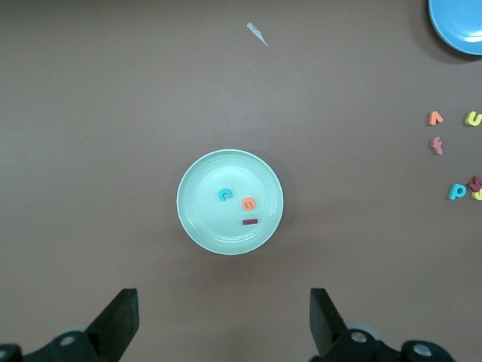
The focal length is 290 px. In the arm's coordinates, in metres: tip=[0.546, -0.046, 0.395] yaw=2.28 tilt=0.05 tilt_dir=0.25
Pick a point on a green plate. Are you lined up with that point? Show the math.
Green plate: pixel (212, 216)
Going straight down, the gripper lands at: (242, 190)
Error right in the picture: about -0.059 m
Error up in the picture: about -0.049 m
Picture right, in the arm's axes = (cos(yaw), sin(yaw)) = (cos(2.28), sin(2.28)) = (-0.651, 0.759)
Picture up, in the arm's axes = (-sin(yaw), cos(yaw)) = (-0.759, -0.651)
Move = error right * picture right + error up * picture up = -0.059 * (-0.651, 0.759) + (-0.049) * (-0.759, -0.651) = (0.076, -0.013) m
Target = tip + move = (0.546, -0.046) + (0.076, -0.013) = (0.622, -0.059) m
Length of the move = sqrt(0.076^2 + (-0.013)^2) = 0.077 m
Lined up (within 0.02 m)? 0.077 >= 0.02, so no
